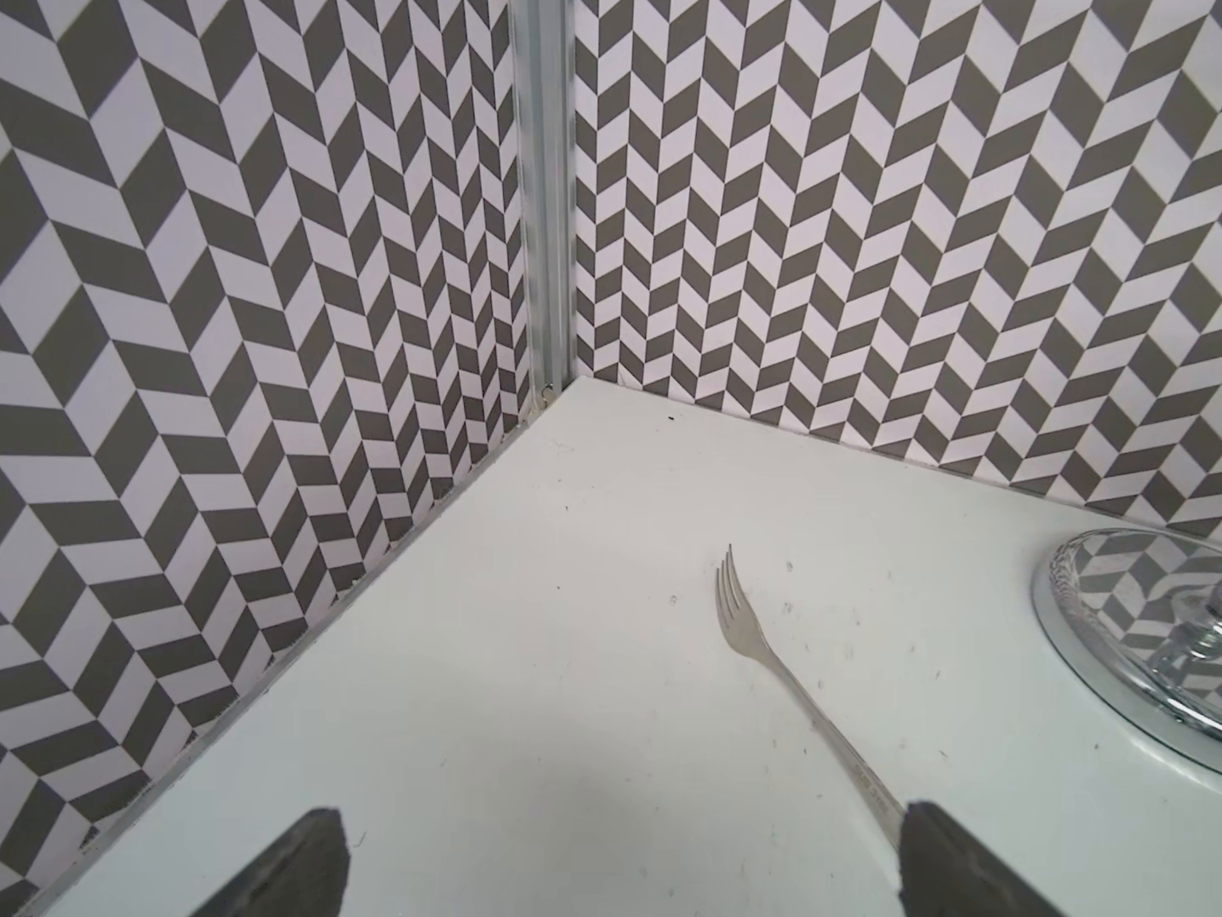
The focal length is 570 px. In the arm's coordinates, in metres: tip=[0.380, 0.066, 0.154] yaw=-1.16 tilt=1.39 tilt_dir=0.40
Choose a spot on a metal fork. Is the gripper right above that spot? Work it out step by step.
Metal fork: pixel (734, 608)
Where the gripper would land: below the picture
Error right in the picture: about 0.086 m
Error up in the picture: about 0.162 m
Picture right, in the arm's axes = (cos(yaw), sin(yaw)) = (cos(-1.16), sin(-1.16)) = (0.399, -0.917)
Picture up, in the arm's axes = (-sin(yaw), cos(yaw)) = (0.917, 0.399)
Move = error right * picture right + error up * picture up = 0.086 * (0.399, -0.917) + 0.162 * (0.917, 0.399) = (0.183, -0.014) m
Goal = tip + move = (0.380, 0.066) + (0.183, -0.014) = (0.563, 0.052) m
Length of the move = sqrt(0.183^2 + (-0.014)^2) = 0.184 m
Lined up (within 0.02 m)? 0.184 >= 0.02, so no
